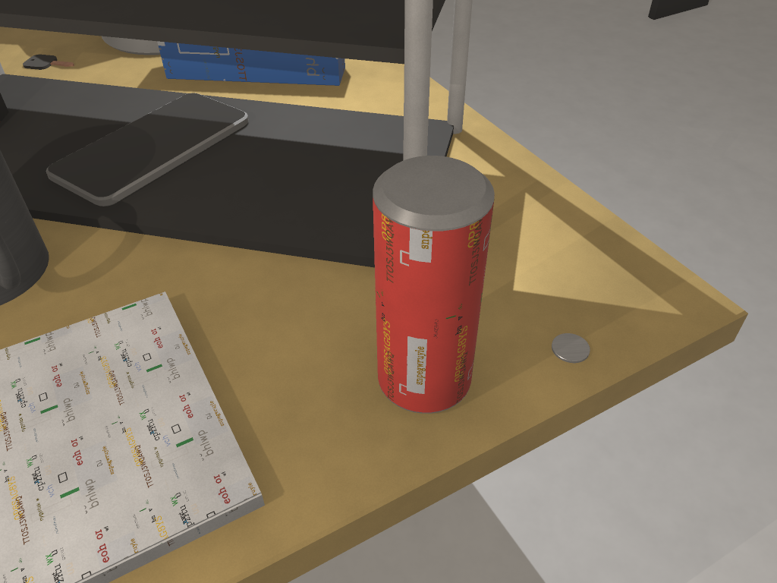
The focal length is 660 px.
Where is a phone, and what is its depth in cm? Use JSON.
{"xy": [146, 149], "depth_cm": 52.9}
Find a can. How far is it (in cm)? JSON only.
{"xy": [429, 278], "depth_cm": 28.9}
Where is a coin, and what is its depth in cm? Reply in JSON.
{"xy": [570, 348], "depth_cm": 39.3}
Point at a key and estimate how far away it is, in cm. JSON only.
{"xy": [44, 62], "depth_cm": 67.5}
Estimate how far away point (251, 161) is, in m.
0.53
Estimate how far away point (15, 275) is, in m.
0.39
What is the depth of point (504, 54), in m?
2.29
